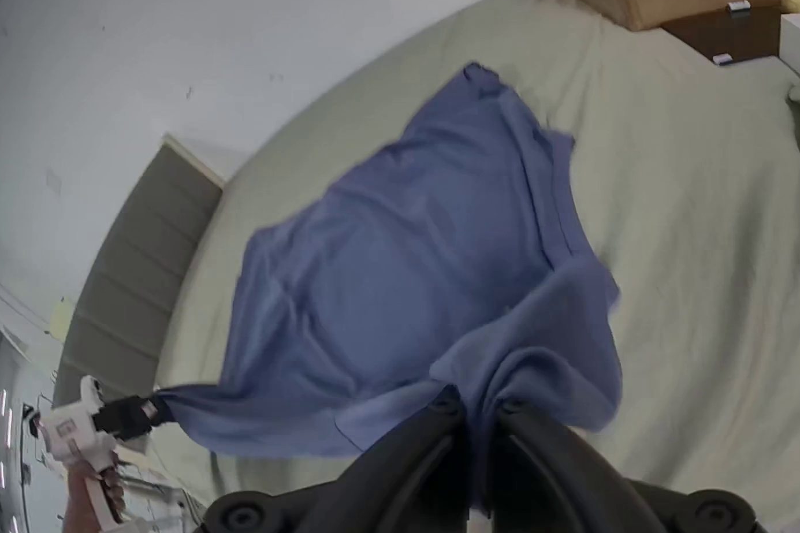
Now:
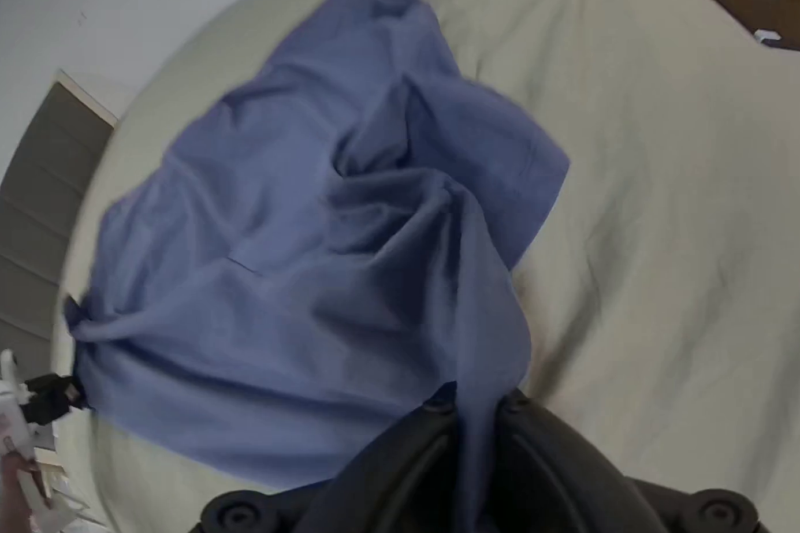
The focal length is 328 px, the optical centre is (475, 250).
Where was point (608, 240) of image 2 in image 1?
[623, 192]
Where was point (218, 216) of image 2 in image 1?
[397, 215]
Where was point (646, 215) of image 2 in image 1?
[641, 178]
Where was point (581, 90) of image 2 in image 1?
[603, 125]
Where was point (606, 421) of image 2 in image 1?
[634, 270]
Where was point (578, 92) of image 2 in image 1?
[602, 127]
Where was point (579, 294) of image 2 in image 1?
[611, 216]
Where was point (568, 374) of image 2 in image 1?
[611, 251]
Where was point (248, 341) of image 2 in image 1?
[432, 271]
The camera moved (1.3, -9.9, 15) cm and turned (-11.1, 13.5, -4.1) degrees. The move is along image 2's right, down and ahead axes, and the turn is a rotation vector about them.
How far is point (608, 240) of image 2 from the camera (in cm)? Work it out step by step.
Same point in image 1: (623, 192)
Lens distortion: too large to triangulate
Depth by eye ≈ 14.6 cm
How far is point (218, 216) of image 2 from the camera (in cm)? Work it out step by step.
Same point in image 1: (397, 215)
Lens distortion: too large to triangulate
Depth by eye ≈ 19.1 cm
